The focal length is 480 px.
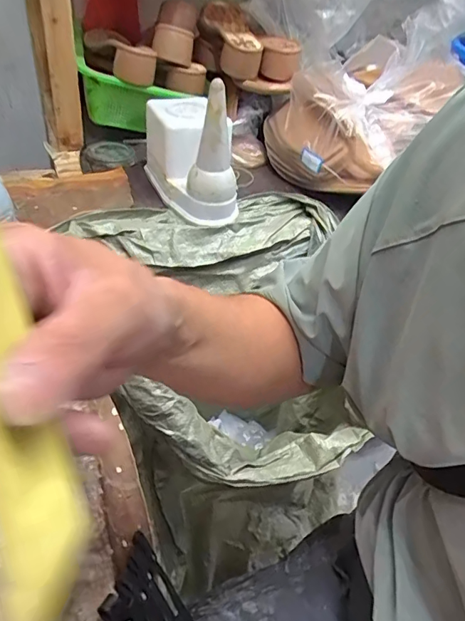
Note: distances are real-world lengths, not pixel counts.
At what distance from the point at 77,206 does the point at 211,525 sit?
1.651 feet

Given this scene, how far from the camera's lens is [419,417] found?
0.265m

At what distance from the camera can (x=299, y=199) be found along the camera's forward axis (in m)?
0.703

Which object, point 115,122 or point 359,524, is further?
point 115,122

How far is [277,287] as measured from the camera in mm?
375

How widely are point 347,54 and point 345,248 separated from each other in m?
0.749

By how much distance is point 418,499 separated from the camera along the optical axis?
31.7 cm

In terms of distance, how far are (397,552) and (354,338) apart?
0.145m

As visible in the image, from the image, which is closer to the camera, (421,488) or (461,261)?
(461,261)

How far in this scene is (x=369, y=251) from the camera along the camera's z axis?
0.301 m

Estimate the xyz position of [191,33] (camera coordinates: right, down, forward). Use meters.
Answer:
(-0.067, -0.454, 0.777)

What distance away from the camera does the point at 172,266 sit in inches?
24.15

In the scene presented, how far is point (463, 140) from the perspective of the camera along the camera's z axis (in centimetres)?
26.2

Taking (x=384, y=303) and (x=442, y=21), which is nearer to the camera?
(x=384, y=303)

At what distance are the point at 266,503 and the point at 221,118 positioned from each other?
566 mm

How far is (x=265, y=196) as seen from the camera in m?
0.714

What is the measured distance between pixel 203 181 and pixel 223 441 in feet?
1.151

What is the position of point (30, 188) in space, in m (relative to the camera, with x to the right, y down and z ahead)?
(-0.298, -0.181, 0.703)

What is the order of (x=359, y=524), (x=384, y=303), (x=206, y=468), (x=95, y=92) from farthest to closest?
(x=95, y=92) → (x=206, y=468) → (x=359, y=524) → (x=384, y=303)

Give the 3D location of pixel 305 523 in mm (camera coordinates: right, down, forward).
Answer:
(123, 357, 799)

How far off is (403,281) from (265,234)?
0.390 metres

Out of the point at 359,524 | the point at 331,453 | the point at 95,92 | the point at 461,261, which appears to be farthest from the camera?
the point at 95,92

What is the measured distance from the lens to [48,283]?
0.166 meters
